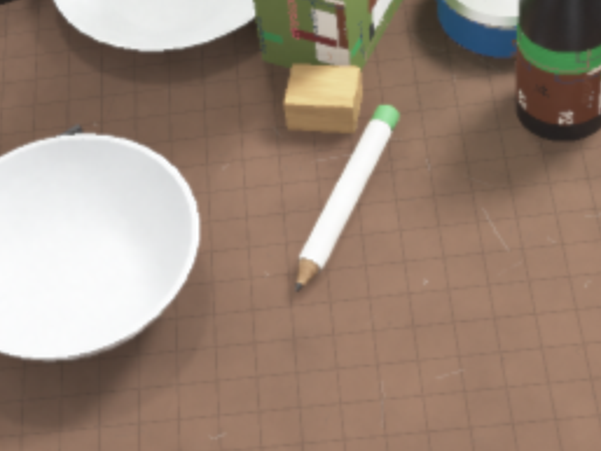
From the viewpoint of this shot, is the bottle near (567, 38) under 100 centimeters away? Reply YES or NO.
YES
Range to the bowl near (64, 246)?
Approximately 85.9 centimeters.
How far into the scene is point (197, 29), counting from the camera?
Roughly 94.3 centimeters from the viewpoint.
Please tell me the depth of point (83, 29) as seen from the camera.
Maybe 93.2 centimeters.
